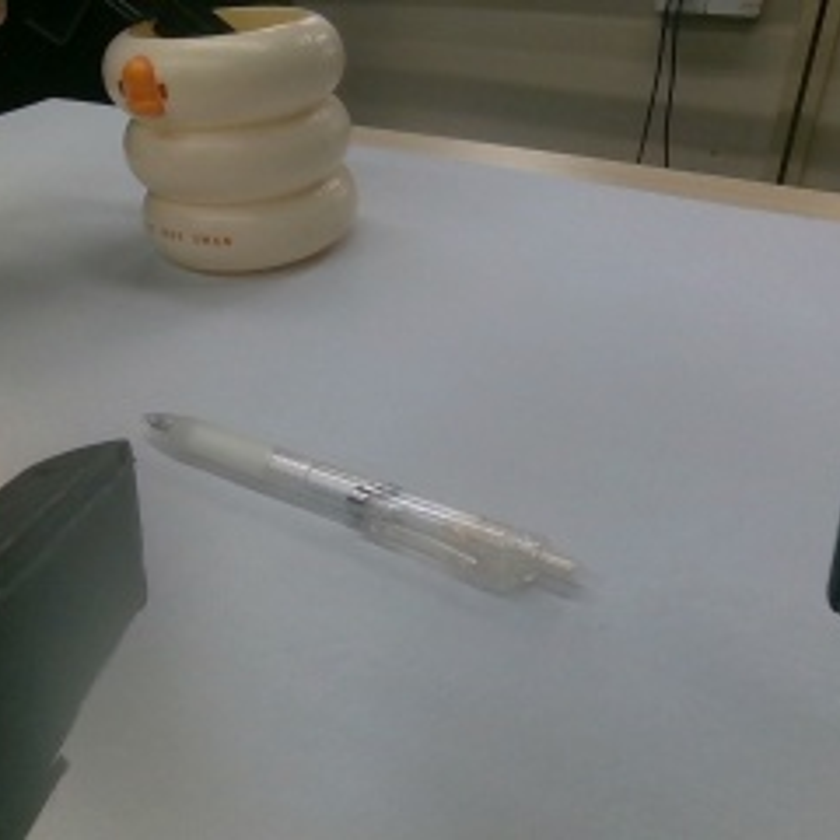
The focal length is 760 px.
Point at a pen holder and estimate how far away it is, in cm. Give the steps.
Location: (239, 127)
Edges: (129, 159), (349, 120)
Span in the image = √((349 - 129)² + (159 - 120)²) = 223 px
Actual span ≈ 9.5 cm
Depth = focal length · actual span / span in the image = 760 · 9.5 / 223 = 32.4 cm
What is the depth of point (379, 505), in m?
0.210
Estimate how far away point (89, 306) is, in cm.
32.9
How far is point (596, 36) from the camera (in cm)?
137.3
